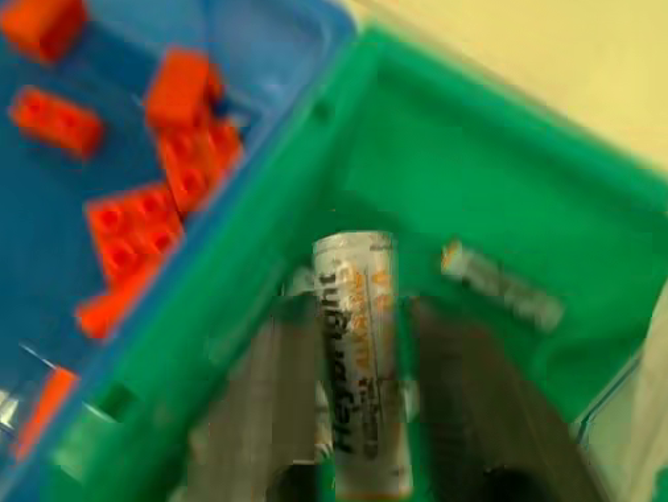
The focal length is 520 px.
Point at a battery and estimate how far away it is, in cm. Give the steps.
Location: (361, 361)
Edges: (351, 233), (374, 501)
Size in the image = sqrt((374 - 351)**2 + (501 - 233)**2) = 269 px
Real size ~ 4.9 cm
Distance from the camera = focal length * real size / size in the image = 520 * 4.9 / 269 = 9.5 cm
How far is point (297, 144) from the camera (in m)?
0.14
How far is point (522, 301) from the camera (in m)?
0.21
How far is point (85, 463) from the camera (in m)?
0.11
